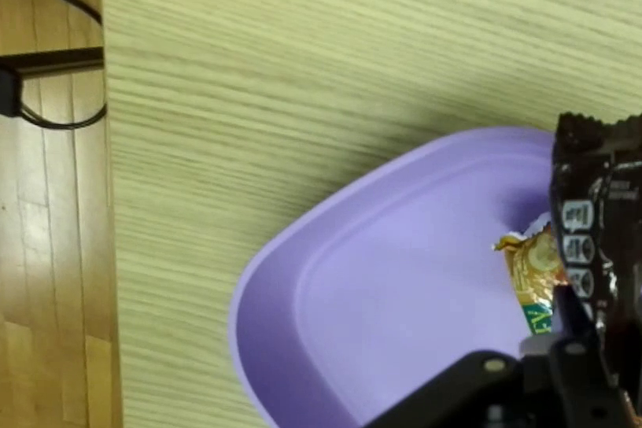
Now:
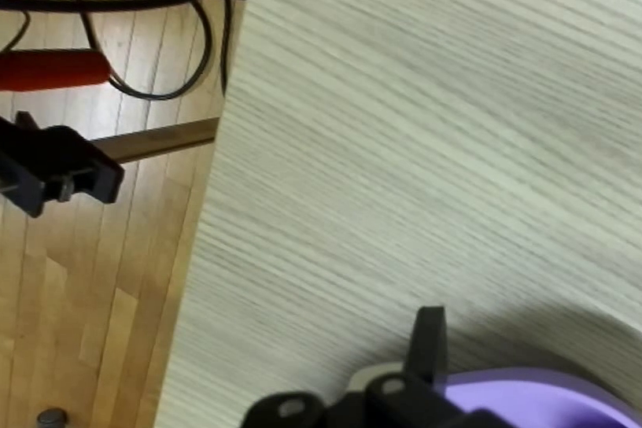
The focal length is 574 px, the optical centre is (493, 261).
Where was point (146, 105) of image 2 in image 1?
[70, 137]
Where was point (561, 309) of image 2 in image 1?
[508, 67]
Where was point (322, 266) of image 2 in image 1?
[245, 93]
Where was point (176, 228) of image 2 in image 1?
hidden
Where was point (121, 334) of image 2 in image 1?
[102, 382]
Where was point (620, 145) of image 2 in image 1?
out of view
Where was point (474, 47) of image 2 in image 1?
out of view
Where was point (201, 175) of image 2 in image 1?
hidden
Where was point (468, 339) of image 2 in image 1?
[419, 135]
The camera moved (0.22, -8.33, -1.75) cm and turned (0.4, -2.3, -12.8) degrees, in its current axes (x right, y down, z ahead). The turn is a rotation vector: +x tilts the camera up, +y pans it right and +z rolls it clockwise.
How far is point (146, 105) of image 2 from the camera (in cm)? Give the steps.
In image 1: (70, 137)
Lens distortion: small
Corrected for the turn = (70, 137) rotated by (-0.4, 2.3, 12.8) degrees = (141, 59)
Disparity in y = 59 − 105 = -46 px
Pixels from centre = 59 − 261 = -202 px
Depth = (focal length × move down − pixels from centre × move ahead) / disparity = (574 × (-8.33) − (-202) × (-1.75)) / (-46) = (-4781.42 − 353.5) / (-46) = -5134.92 / (-46) = 111.6 cm
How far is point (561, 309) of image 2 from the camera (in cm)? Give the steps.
In image 1: (508, 67)
Lens distortion: small
Corrected for the turn = (508, 67) rotated by (-0.4, 2.3, 12.8) degrees = (573, 81)
Disparity in y = 81 − 309 = -228 px
Pixels from centre = 81 − 261 = -180 px
Depth = (focal length × move down − pixels from centre × move ahead) / disparity = (574 × (-8.33) − (-180) × (-1.75)) / (-228) = (-4781.42 − 315) / (-228) = -5096.42 / (-228) = 22.4 cm
